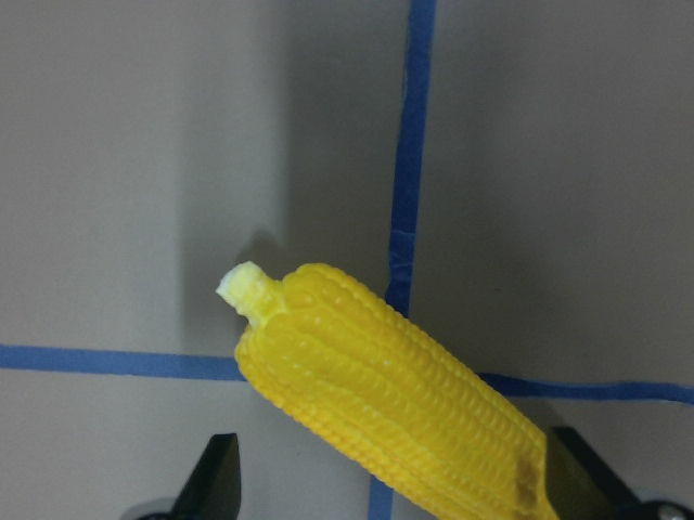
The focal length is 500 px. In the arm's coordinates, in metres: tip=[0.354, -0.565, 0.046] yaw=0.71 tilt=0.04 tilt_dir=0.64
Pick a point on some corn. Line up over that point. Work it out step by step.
Corn: pixel (390, 390)
Where the gripper would land: (386, 433)
Gap right in the image ≈ 0.001 m
Gap up in the image ≈ 0.015 m
Image right, in the arm's axes = (cos(yaw), sin(yaw)) = (cos(0.71), sin(0.71)) = (0.758, 0.652)
Image up, in the arm's axes = (-sin(yaw), cos(yaw)) = (-0.652, 0.758)
Move = gap right × image right + gap up × image up = 0.001 × (0.758, 0.652) + 0.015 × (-0.652, 0.758) = (-0.009, 0.012) m
Goal = tip + move = (0.354, -0.565) + (-0.009, 0.012) = (0.345, -0.553) m
Length of the move = √((-0.009)² + 0.012²) = 0.015 m
Lined up before the move (within 0.02 m)? 0.015 < 0.02, so yes
